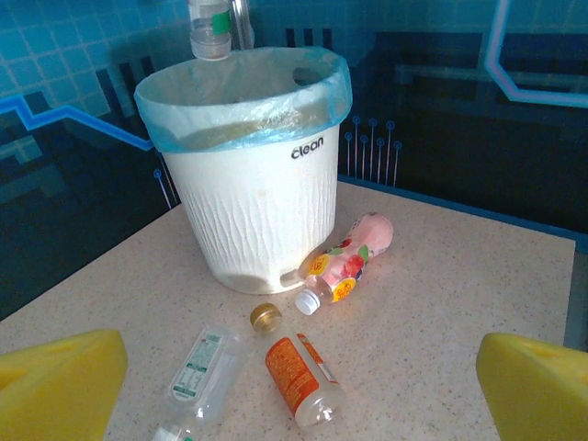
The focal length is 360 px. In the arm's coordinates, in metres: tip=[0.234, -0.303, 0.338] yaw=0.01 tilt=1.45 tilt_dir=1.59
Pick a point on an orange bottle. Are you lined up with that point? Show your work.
Orange bottle: at (299, 378)
Going straight down, the gripper lands: below the image
Gap right in the image: about -0.019 m
Gap up in the image: about 0.156 m
Image right, in the arm's axes = (cos(yaw), sin(yaw)) = (cos(0.01), sin(0.01)) = (1.000, 0.010)
Image up, in the arm's axes = (-sin(yaw), cos(yaw)) = (-0.010, 1.000)
Move = gap right * image right + gap up * image up = -0.019 * (1.000, 0.010) + 0.156 * (-0.010, 1.000) = (-0.021, 0.156) m
Target = tip + move = (0.234, -0.303) + (-0.021, 0.156) = (0.213, -0.147) m
Distance to move = sqrt((-0.021)^2 + 0.156^2) = 0.157 m
Lined up (within 0.02 m)? 0.157 >= 0.02, so no
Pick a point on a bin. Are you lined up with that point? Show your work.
Bin: at (257, 202)
Going straight down, the gripper lands: below the image
Gap right in the image: about -0.062 m
Gap up in the image: about 0.316 m
Image right, in the arm's axes = (cos(yaw), sin(yaw)) = (cos(0.01), sin(0.01)) = (1.000, 0.010)
Image up, in the arm's axes = (-sin(yaw), cos(yaw)) = (-0.010, 1.000)
Move = gap right * image right + gap up * image up = -0.062 * (1.000, 0.010) + 0.316 * (-0.010, 1.000) = (-0.065, 0.315) m
Target = tip + move = (0.234, -0.303) + (-0.065, 0.315) = (0.169, 0.012) m
Distance to move = sqrt((-0.065)^2 + 0.315^2) = 0.322 m
Lined up (within 0.02 m)? 0.322 >= 0.02, so no
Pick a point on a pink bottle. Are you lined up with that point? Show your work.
Pink bottle: at (354, 253)
Going straight down, the gripper lands: below the image
Gap right in the image: about 0.059 m
Gap up in the image: about 0.341 m
Image right, in the arm's axes = (cos(yaw), sin(yaw)) = (cos(0.01), sin(0.01)) = (1.000, 0.010)
Image up, in the arm's axes = (-sin(yaw), cos(yaw)) = (-0.010, 1.000)
Move = gap right * image right + gap up * image up = 0.059 * (1.000, 0.010) + 0.341 * (-0.010, 1.000) = (0.056, 0.342) m
Target = tip + move = (0.234, -0.303) + (0.056, 0.342) = (0.290, 0.039) m
Distance to move = sqrt(0.056^2 + 0.342^2) = 0.347 m
Lined up (within 0.02 m)? 0.347 >= 0.02, so no
